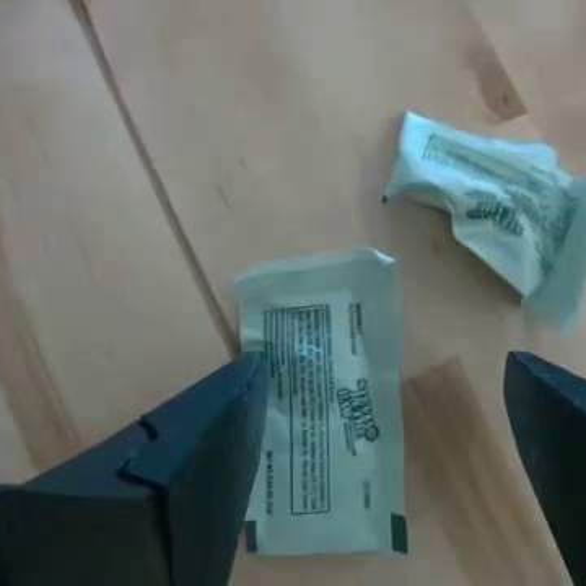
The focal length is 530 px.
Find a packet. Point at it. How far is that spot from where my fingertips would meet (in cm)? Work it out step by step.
Where the fingertips would meet: pixel (400, 383), depth: about 10.9 cm
Packet: pixel (321, 301), depth: about 10.9 cm
Forward = object depth - fingertip depth = 10.9 - 10.9 = 0.0 cm
Right of the fingertips: about -1.6 cm
Down from the fingertips: about -1.7 cm
Straight-line distance = sqrt(forward^2 + right^2 + down^2) = sqrt(0.0^2 + (-1.6)^2 + (-1.7)^2) = 2.3 cm
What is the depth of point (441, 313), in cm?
11.7
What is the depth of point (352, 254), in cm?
11.4
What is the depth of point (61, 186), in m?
0.11
